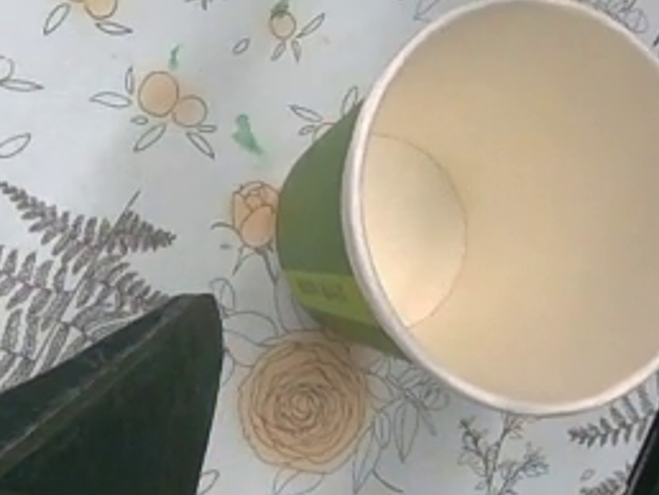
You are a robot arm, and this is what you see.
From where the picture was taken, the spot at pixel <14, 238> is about 278 mm away.
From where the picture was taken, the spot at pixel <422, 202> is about 313 mm away.
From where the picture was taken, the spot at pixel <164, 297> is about 289 mm away.
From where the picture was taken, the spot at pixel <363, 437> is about 306 mm away.
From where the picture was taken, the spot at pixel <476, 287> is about 301 mm away.
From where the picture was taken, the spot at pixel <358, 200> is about 195 mm away.
